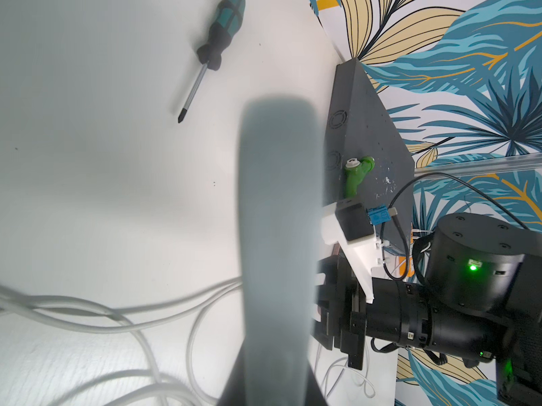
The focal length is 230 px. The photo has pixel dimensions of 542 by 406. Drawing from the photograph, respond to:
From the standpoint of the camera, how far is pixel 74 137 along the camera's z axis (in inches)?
6.71

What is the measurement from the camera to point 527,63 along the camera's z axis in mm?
449

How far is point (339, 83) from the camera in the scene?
17.65 inches

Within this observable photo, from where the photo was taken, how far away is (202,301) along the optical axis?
0.243 m

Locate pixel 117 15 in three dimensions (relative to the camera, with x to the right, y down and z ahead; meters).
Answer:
(-0.132, -0.151, 0.195)

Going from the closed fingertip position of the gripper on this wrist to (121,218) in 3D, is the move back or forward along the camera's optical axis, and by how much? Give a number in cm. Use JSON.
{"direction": "forward", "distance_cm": 9.6}

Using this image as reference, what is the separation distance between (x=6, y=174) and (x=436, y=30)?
0.628m

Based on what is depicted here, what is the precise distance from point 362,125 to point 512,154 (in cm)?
59.4

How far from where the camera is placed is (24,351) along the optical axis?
0.151 m

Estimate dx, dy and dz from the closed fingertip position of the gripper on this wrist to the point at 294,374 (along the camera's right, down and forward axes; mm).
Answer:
(7, -5, -31)

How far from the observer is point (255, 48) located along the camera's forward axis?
31.1 cm

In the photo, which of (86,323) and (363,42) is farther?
(363,42)

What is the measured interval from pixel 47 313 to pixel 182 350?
0.116 m

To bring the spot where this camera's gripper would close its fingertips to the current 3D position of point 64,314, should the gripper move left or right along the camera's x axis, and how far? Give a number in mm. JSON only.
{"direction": "left", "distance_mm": 150}

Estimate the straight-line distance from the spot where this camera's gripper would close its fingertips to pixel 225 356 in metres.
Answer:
0.209

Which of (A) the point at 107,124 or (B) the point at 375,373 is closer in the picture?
(A) the point at 107,124

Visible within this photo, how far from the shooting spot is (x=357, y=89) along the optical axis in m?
0.439

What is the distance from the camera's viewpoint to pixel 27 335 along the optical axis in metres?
0.152

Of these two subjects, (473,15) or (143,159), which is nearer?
(143,159)

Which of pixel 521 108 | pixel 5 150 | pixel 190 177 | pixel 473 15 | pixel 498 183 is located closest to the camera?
pixel 5 150

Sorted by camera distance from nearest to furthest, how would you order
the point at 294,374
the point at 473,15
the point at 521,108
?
the point at 294,374 < the point at 473,15 < the point at 521,108

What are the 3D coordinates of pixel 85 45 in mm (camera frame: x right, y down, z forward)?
(-146, -116, 178)

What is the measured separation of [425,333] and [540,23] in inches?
20.96

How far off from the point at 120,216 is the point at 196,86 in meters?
0.143

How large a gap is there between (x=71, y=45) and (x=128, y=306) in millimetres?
199

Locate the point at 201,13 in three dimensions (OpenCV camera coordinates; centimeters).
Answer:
(-7.7, -19.7, 25.1)

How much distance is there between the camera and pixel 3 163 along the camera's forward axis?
145 mm
